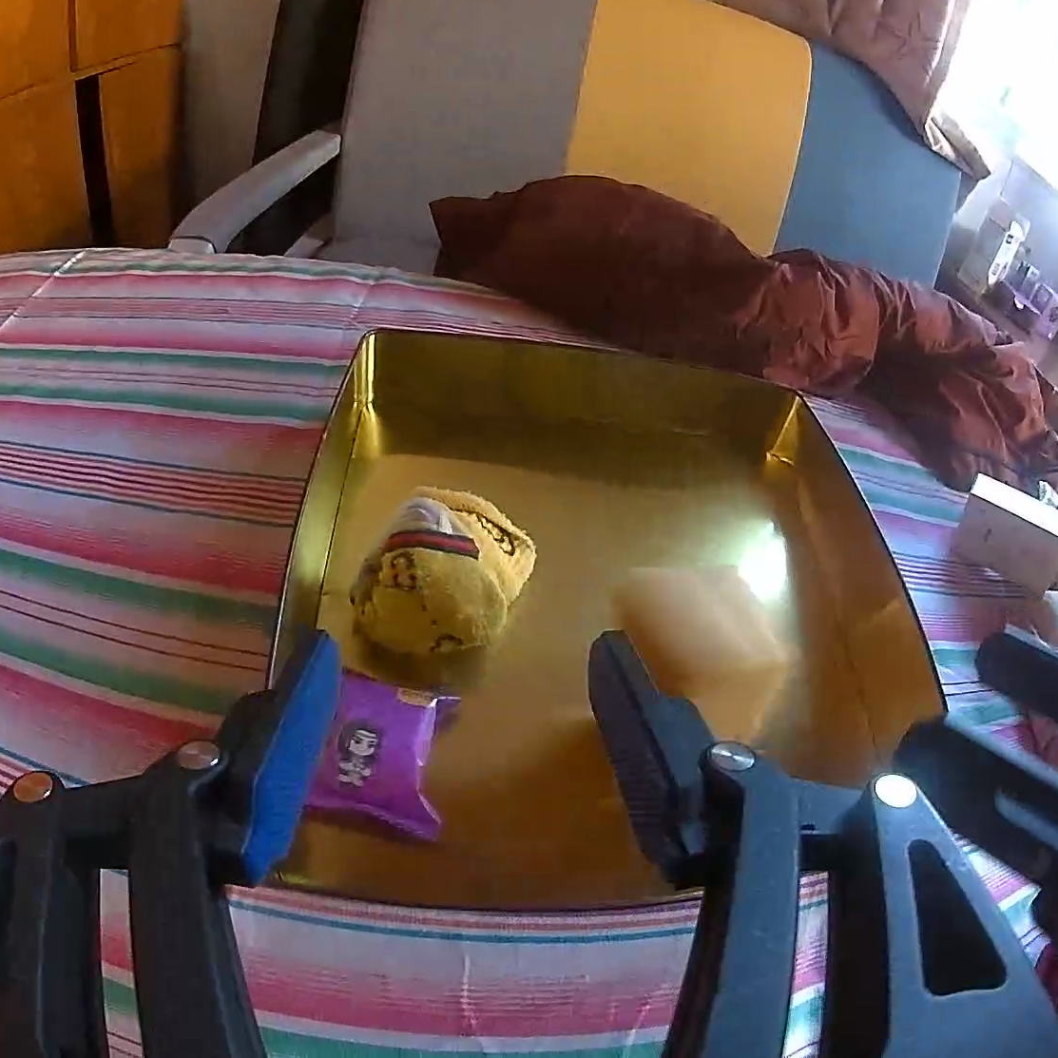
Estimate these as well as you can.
Consider two statements: the yellow plush pouch is to the right of the yellow sponge, and the yellow plush pouch is to the left of the yellow sponge. Which statement fails, the first claim or the second claim? The first claim
With a barrier placed midway between the purple candy packet at pixel x=377, y=754 and the yellow sponge, which side of it in the image, right or left, would the arm reach to grab the purple candy packet at pixel x=377, y=754? Left
